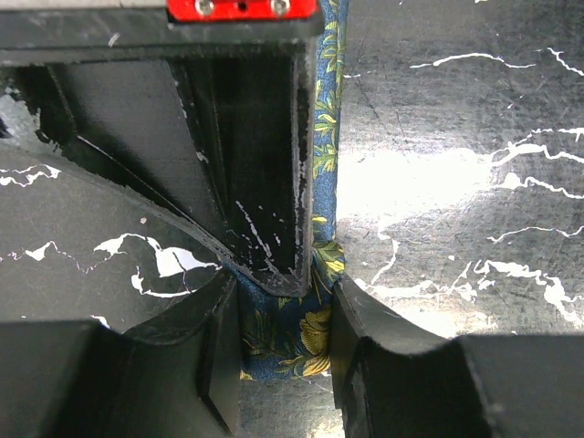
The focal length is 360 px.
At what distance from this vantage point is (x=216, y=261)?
0.528 ft

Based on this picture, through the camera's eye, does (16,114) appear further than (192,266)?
No

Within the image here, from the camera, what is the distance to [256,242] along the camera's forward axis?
100 mm

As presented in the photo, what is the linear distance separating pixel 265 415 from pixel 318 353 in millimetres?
66

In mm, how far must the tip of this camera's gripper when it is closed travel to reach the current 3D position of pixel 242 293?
37

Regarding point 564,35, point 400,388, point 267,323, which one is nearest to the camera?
point 400,388

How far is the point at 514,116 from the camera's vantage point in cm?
15.6

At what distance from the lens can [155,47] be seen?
52 mm

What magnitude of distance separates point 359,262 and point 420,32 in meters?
0.104

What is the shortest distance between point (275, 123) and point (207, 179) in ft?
0.082

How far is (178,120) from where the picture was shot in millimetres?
78

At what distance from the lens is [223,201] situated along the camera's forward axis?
0.092 metres

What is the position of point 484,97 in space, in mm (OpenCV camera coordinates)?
(84, -55, 155)

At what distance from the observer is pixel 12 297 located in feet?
0.533

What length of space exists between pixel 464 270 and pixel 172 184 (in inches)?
5.28

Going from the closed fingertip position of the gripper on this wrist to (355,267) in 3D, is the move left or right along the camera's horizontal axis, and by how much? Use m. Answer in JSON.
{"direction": "right", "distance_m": 0.030}

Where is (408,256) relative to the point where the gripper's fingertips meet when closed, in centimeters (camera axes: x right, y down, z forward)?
(5.4, -0.4, 1.2)

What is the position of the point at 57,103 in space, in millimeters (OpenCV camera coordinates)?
(-51, -26, 76)

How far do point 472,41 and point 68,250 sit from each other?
0.662 ft

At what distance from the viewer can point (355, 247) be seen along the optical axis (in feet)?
0.528

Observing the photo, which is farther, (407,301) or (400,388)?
(407,301)

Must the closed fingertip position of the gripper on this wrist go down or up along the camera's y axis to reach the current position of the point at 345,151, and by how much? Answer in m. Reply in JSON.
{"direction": "up", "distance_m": 0.050}

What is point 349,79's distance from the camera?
6.07 inches

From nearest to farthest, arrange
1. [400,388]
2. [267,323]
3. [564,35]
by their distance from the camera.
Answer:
[400,388] < [267,323] < [564,35]

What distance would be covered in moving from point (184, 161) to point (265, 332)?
0.217 ft

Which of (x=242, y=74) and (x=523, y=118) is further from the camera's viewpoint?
(x=523, y=118)

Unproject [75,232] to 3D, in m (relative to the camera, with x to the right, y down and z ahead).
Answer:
(-0.099, 0.004, 0.160)
